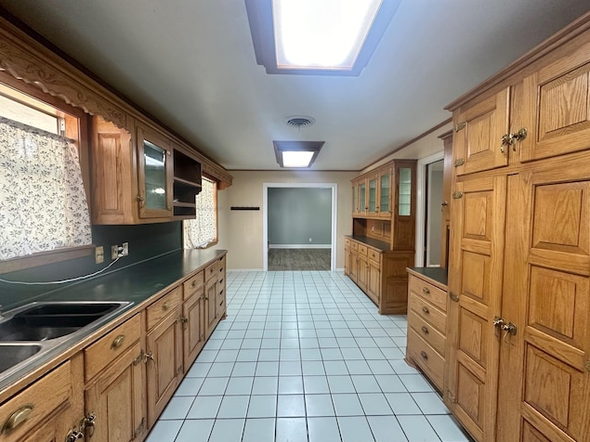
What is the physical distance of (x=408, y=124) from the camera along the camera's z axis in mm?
2752

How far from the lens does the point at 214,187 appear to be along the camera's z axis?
490cm

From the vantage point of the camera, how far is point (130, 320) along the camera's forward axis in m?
1.30

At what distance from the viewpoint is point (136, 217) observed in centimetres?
184

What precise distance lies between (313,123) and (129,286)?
2193mm

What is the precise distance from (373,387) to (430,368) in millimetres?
464

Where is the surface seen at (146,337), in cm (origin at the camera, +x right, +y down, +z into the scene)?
(-86, 67, 146)

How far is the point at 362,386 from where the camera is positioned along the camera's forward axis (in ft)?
6.50

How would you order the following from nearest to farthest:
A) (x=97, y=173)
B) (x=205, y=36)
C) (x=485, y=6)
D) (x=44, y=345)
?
1. (x=44, y=345)
2. (x=485, y=6)
3. (x=205, y=36)
4. (x=97, y=173)

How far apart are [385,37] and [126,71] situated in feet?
5.40

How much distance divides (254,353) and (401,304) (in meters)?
2.10

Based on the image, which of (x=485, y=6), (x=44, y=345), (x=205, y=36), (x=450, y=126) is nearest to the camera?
(x=44, y=345)

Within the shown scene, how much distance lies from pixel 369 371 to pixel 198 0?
2.73m

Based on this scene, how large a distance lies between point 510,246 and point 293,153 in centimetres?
289

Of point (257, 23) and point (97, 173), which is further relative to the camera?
point (97, 173)

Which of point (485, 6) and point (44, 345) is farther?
point (485, 6)

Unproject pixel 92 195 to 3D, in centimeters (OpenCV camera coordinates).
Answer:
(-142, -18, 177)

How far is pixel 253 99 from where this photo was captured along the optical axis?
2118mm

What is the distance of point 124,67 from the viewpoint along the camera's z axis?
1653 mm

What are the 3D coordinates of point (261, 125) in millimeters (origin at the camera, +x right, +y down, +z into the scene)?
(-365, -1038, 2753)

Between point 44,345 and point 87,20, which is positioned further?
point 87,20

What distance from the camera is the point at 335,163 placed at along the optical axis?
16.3ft

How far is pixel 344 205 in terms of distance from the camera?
19.0 feet
